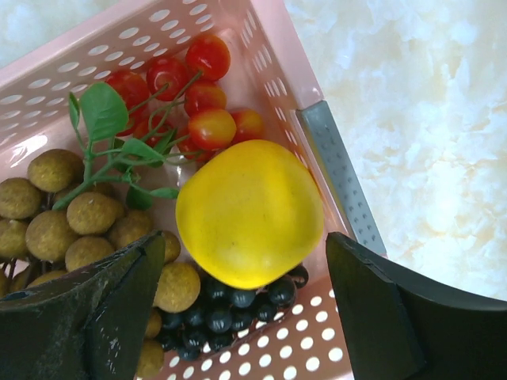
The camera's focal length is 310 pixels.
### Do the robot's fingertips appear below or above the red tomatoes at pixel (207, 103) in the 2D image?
below

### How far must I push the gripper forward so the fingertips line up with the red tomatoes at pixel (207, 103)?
7.3 centimetres

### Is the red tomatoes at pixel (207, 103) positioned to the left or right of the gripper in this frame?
left

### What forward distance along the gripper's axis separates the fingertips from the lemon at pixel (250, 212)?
0.6 centimetres

